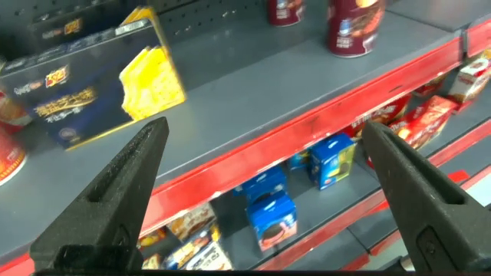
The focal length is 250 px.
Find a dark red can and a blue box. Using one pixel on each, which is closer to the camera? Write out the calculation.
Dark red can: at (355, 15), depth: about 31.3 cm
Blue box: at (333, 152), depth: about 59.5 cm
Comparison: 31.3 < 59.5
Closer to the camera: dark red can
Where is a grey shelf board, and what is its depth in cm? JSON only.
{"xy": [249, 64], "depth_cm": 37.9}
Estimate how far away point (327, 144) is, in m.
0.607
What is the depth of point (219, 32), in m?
0.466
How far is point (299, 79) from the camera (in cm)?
33.6
